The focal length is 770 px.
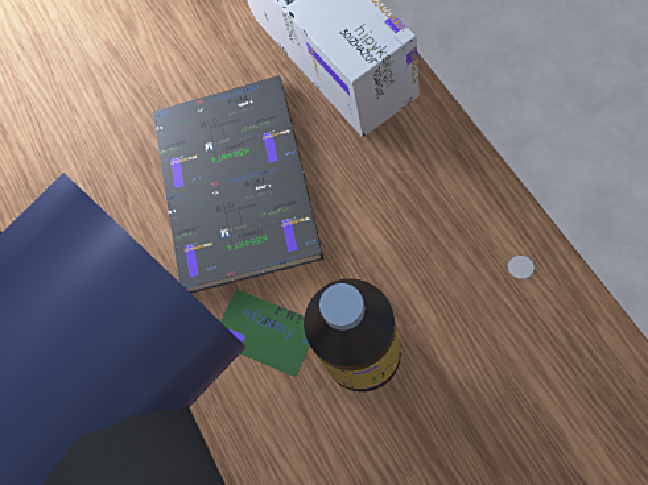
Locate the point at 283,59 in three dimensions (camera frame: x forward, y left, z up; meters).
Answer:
(0.790, 0.042, 0.188)

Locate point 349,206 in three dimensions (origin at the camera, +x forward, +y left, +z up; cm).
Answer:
(72.2, -2.3, 3.4)

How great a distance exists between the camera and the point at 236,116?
75.4cm

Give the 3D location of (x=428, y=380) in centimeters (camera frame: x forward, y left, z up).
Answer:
(65.6, -8.8, -11.7)

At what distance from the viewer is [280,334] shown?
687mm

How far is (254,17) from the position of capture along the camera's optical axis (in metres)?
0.813

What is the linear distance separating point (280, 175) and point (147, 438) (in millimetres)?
493

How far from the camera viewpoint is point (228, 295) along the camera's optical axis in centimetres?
70.7

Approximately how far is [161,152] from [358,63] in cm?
22.0

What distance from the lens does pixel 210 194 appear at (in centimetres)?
72.8

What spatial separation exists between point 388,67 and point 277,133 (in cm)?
13.0

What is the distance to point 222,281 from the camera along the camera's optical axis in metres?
0.708

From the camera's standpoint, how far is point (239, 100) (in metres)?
0.760

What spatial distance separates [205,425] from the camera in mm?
668

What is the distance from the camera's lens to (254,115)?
0.752 meters
